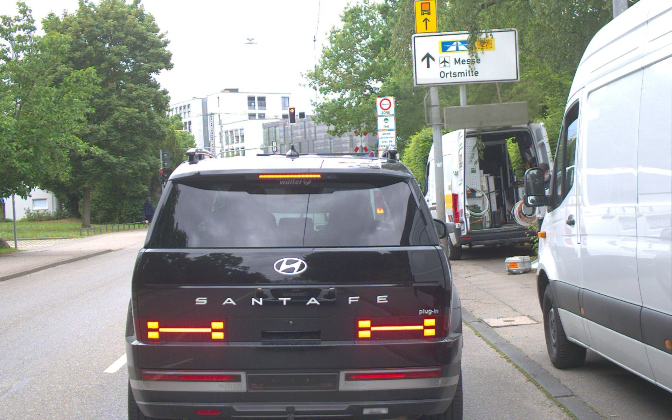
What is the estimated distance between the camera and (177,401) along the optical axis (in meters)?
6.01

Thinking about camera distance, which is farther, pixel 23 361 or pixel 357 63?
pixel 357 63

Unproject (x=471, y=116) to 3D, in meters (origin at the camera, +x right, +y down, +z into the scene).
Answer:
(2.63, -1.70, 22.86)

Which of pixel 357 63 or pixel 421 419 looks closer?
pixel 421 419

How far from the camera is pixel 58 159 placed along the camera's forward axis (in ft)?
124

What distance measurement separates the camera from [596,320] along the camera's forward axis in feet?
26.6

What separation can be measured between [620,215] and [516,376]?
2.73m

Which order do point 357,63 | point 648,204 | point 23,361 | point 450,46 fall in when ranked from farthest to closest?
1. point 357,63
2. point 450,46
3. point 23,361
4. point 648,204

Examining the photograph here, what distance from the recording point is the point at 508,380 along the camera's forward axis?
9668 mm

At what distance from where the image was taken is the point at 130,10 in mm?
59227

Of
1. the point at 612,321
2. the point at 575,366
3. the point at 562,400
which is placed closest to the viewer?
the point at 612,321

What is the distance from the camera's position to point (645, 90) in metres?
6.87

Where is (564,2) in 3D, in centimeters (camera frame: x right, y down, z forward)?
(374, -327, 1941)

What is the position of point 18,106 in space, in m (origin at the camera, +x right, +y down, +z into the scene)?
(-8.68, -2.70, 33.07)

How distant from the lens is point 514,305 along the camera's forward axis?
1524cm

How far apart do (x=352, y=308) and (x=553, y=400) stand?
3.20 meters

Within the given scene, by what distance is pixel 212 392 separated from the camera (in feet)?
19.7

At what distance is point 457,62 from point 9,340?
483 inches

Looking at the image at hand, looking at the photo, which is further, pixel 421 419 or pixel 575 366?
pixel 575 366

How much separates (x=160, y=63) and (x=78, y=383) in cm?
5056

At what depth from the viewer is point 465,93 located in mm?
22856

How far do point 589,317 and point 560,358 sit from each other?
4.55 feet

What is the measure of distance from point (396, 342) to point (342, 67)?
56874mm
